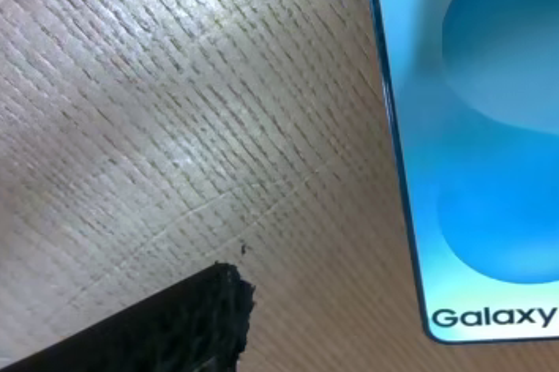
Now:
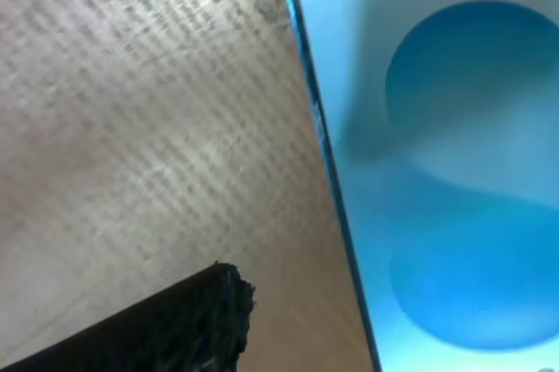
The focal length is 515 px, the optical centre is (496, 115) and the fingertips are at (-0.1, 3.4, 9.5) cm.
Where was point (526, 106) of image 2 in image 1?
out of view
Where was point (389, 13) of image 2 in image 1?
out of view
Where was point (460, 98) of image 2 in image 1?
[507, 40]
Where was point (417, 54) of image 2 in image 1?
[473, 0]
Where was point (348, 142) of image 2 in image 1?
[408, 79]
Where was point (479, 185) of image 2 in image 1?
[520, 122]
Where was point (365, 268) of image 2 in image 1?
[415, 202]
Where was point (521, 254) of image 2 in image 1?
[555, 189]
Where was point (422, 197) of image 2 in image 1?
[469, 133]
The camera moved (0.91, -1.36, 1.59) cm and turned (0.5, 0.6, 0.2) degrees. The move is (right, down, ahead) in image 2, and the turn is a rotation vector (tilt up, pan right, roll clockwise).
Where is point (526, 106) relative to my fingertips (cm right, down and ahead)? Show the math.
Same point in image 1: out of view, so can't triangulate
Depth by eye ≈ 11.4 cm
Right of the camera = (x - centre x) × depth / focal length = (526 - 496) × 11.4 / 515 = 0.7 cm
Down from the camera = (y - centre y) × depth / focal length = (106 - 115) × 11.4 / 515 = -0.2 cm
From the fingertips = (right, down, depth) - fingertips = (0.7, -0.2, 11.4) - (-0.1, 3.4, 9.5) = (0.8, -3.6, 1.9) cm
Is that point where the fingertips would close? no
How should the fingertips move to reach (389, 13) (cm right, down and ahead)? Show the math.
Same point in image 1: out of view, so can't triangulate
Depth by eye ≈ 10.3 cm
Right of the camera = (x - centre x) × depth / focal length = (389 - 496) × 10.3 / 515 = -2.1 cm
Down from the camera = (y - centre y) × depth / focal length = (13 - 115) × 10.3 / 515 = -2.0 cm
From the fingertips = (right, down, depth) - fingertips = (-2.1, -2.0, 10.3) - (-0.1, 3.4, 9.5) = (-2.0, -5.4, 0.8) cm
Is that point where the fingertips would close? no
